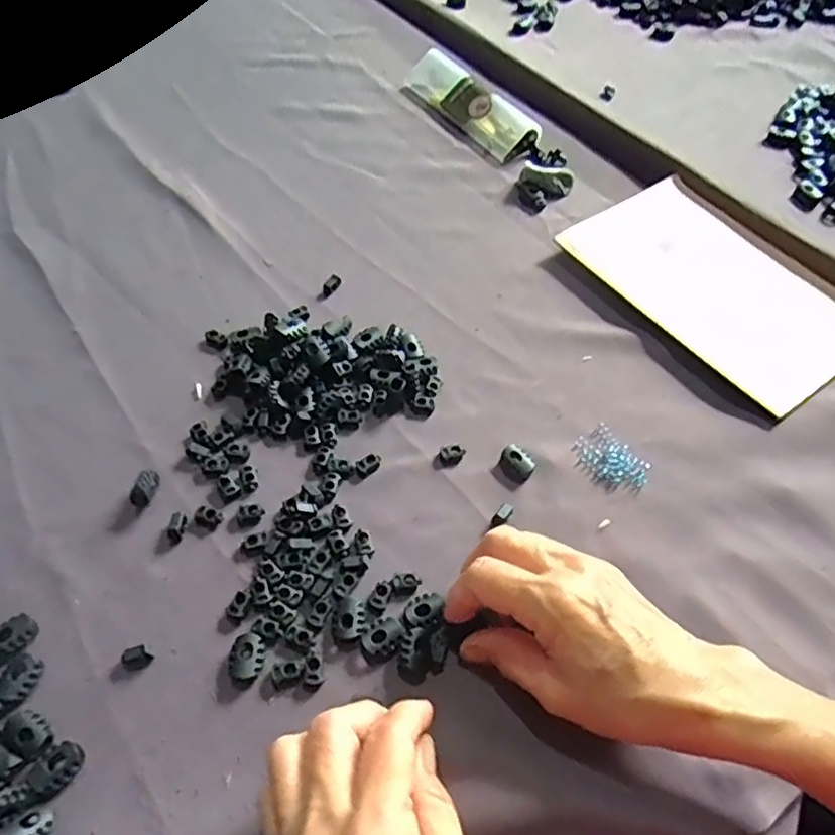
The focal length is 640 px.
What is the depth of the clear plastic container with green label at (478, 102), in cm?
59.8
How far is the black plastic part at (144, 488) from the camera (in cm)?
36.5
